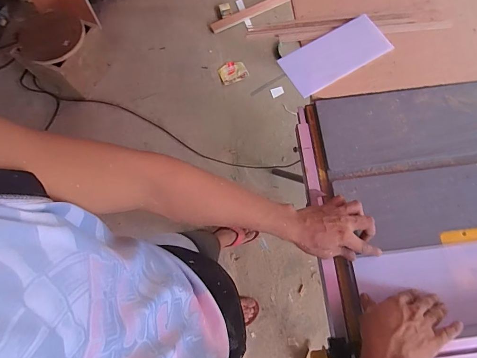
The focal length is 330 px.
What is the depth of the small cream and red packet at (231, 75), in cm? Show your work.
Edge pixels: (219, 77), (246, 67)
Physical size ≈ 15.3 cm
Size in the image = √((246 - 219)² + (77 - 67)²) = 29 px
Distance = focal length × physical size / size in the image = 330 × 15.3 / 29 = 174.1 cm
